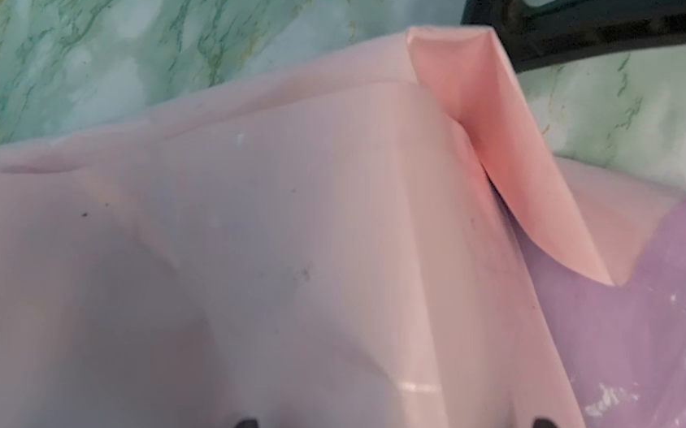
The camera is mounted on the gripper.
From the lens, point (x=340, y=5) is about 7.2 in away.
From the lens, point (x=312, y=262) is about 3.6 in away.
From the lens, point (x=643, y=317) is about 5.5 in away.
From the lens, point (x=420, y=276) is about 3.5 in away.
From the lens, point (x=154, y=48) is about 8.4 in away.
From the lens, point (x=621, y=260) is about 5.6 in away.
